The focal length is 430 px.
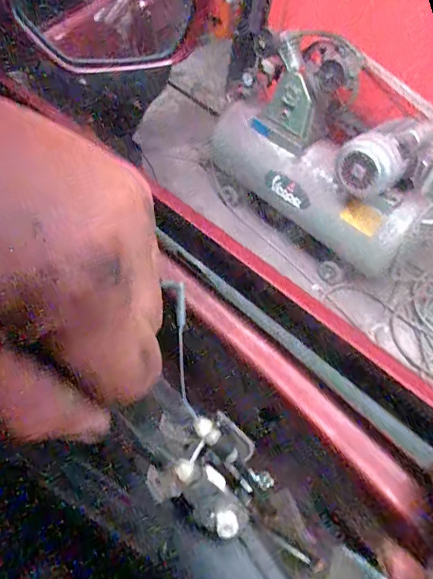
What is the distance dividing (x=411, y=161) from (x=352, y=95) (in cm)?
39.4

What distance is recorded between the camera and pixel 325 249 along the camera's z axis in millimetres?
1759

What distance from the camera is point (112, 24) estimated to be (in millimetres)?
660

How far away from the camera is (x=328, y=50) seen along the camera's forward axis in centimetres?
162.9

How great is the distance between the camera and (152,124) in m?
2.420

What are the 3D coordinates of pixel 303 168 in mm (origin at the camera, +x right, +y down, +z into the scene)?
(338, -469, 1669)

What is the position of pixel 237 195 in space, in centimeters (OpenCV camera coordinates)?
(9.8, -43.3, 198.2)

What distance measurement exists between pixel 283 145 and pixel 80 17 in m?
1.269

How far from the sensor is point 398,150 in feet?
4.432

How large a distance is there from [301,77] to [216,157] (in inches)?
22.20

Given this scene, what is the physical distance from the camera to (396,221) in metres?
1.536

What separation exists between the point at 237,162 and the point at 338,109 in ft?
1.599

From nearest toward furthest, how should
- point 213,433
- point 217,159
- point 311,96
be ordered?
point 213,433
point 311,96
point 217,159

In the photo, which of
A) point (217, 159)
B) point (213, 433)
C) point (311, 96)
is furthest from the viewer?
point (217, 159)

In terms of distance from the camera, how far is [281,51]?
1603 millimetres

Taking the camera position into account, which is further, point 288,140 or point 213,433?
point 288,140

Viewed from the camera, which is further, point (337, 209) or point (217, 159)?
point (217, 159)

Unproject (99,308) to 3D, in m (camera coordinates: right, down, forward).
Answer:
(-0.030, 0.005, 0.112)

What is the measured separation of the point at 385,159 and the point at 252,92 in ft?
2.333

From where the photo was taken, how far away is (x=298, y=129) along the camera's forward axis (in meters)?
1.691

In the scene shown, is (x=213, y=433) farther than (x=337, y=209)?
No

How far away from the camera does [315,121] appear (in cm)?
167.4

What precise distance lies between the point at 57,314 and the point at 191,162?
6.954ft
